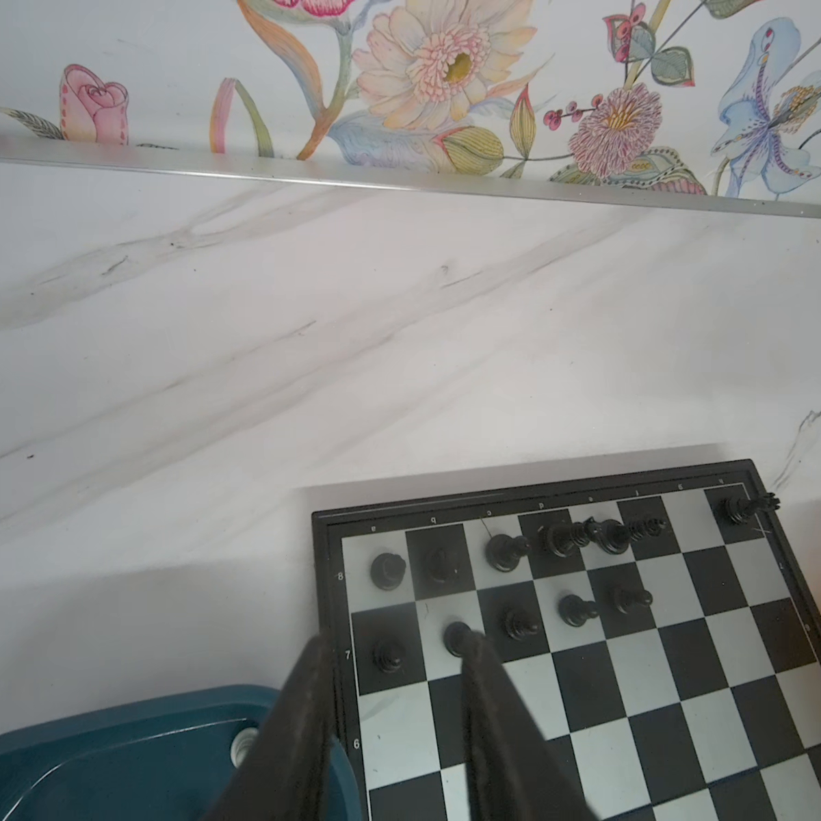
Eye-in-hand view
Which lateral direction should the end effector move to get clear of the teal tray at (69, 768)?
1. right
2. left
1. right
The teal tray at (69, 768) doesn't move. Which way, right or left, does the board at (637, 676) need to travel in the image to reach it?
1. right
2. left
2. left
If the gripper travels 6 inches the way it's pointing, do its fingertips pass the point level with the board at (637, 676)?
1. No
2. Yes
2. Yes
